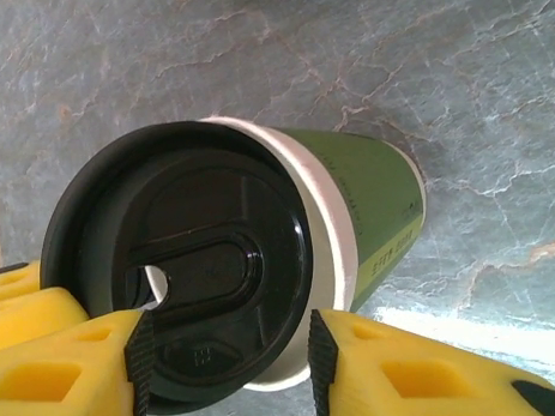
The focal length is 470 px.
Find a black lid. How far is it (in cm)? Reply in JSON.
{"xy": [206, 209], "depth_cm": 13.6}
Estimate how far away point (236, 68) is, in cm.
28.3
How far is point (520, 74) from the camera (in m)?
0.188
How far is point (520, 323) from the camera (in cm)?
19.7
